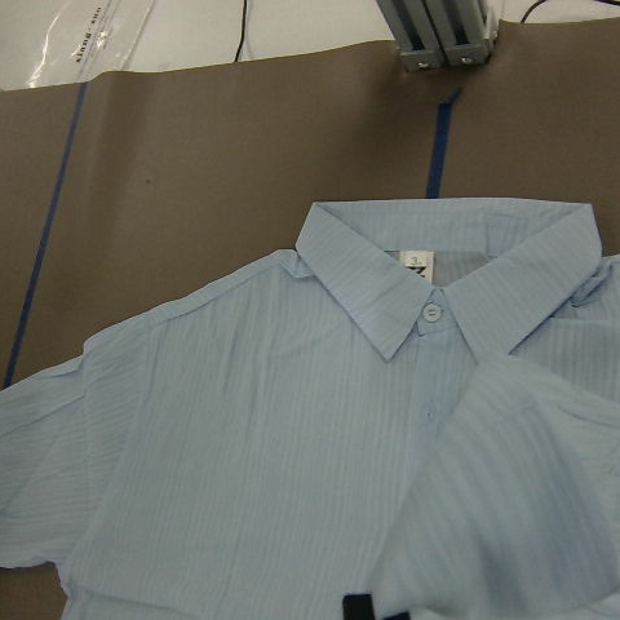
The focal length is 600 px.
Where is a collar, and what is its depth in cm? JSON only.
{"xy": [541, 244], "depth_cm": 39.0}
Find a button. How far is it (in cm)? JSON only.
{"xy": [432, 313], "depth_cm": 41.3}
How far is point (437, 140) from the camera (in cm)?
44.6
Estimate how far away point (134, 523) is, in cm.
47.2
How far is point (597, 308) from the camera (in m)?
0.370
